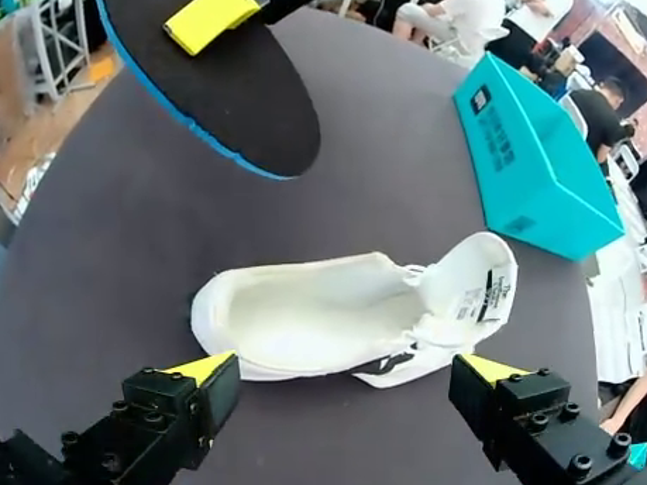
### How do the point at (436, 261) and the insole at (193, 57) compare, which is closer to the camera? Answer in a sentence.
The insole at (193, 57) sits closer.

### So how far away from us is the point at (168, 199) in this picture? Round it. Tell me briefly.
Estimated at 29 cm.

### Looking at this photo, what's the depth of the point at (523, 475)? Round it. Tell me briefly.
About 4 cm.

### Can you measure the point at (296, 385) to the insole at (193, 57)? Round it. Answer in a sentence.
That's roughly 26 cm.

### Say which is nearer to the lens: the shoe at (340, 319) or the point at (296, 385). Answer in a sentence.
That would be the shoe at (340, 319).

